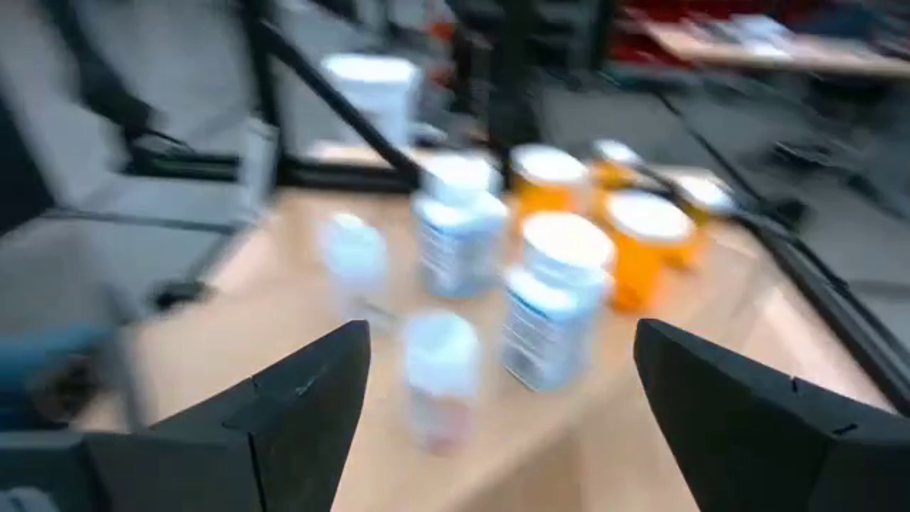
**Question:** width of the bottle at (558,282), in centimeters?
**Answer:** The bottle at (558,282): about 4.9 cm.

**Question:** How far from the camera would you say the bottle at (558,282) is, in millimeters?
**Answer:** Roughly 211 mm.

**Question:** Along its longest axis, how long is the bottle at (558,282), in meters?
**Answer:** Probably 0.093 m.

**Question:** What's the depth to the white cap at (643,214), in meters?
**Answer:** Looks like 0.273 m.

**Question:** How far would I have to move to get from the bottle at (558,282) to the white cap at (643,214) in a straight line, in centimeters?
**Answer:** Estimated: 9.7 cm.

